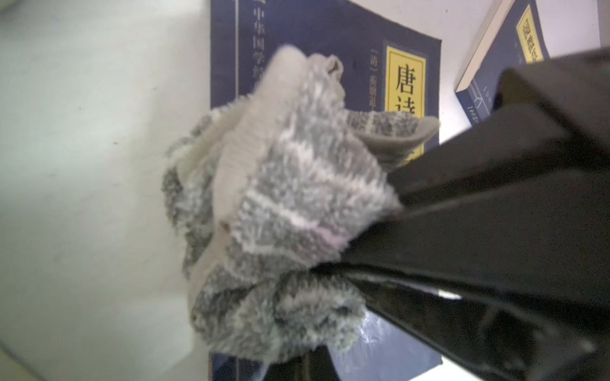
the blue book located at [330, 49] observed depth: 4.1 inches
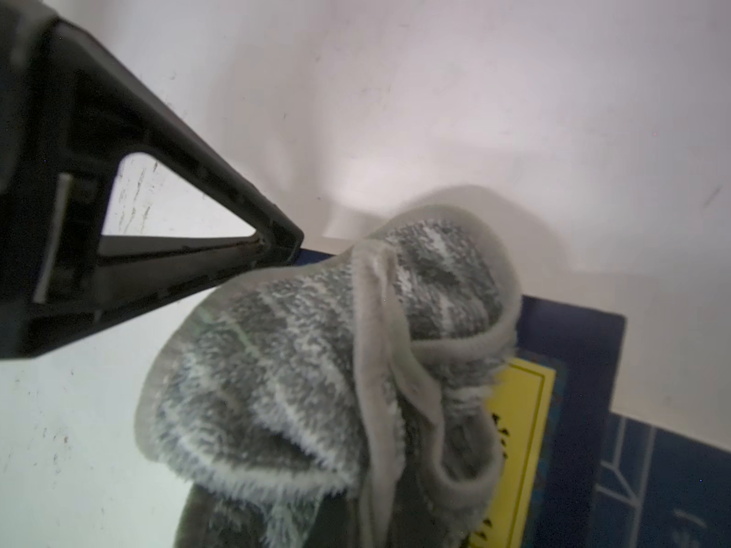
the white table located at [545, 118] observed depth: 4.1 inches
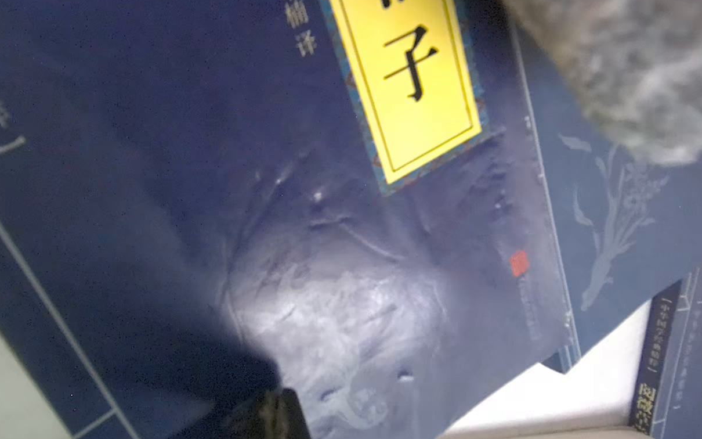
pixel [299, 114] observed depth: 3.1 inches
